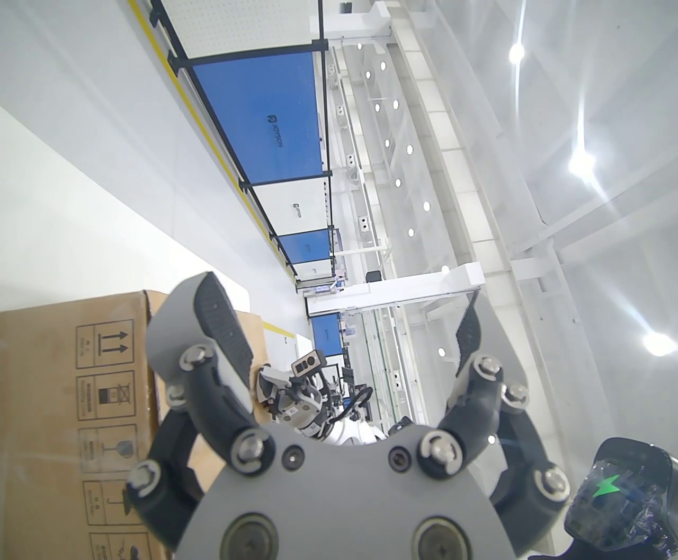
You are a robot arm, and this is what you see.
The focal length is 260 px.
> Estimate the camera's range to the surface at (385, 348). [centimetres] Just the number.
708
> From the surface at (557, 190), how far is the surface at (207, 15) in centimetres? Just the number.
458
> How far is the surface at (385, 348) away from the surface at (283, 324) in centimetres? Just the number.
373
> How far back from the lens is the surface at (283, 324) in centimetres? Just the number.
427
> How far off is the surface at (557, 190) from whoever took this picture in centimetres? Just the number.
361
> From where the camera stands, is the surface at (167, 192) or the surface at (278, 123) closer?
surface at (167, 192)
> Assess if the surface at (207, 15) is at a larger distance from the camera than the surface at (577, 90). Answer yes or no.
No
